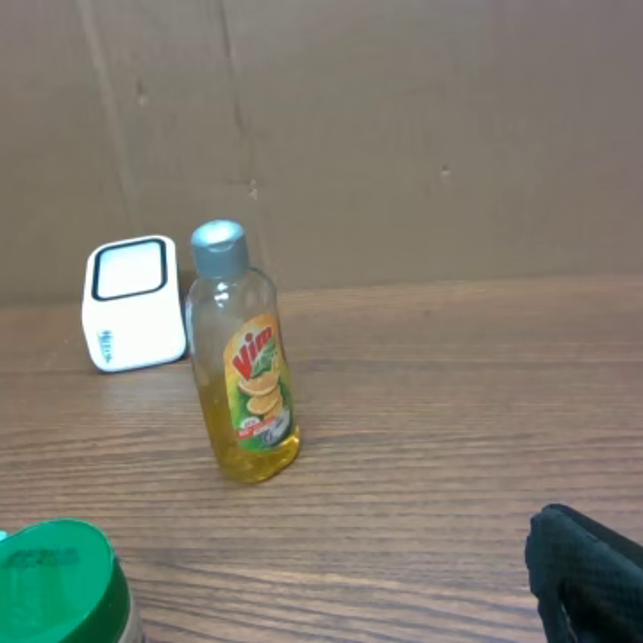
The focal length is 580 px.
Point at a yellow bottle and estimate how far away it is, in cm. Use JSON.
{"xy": [231, 302], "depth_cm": 33.0}
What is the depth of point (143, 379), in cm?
51.5
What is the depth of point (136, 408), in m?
0.48
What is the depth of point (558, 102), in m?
0.50
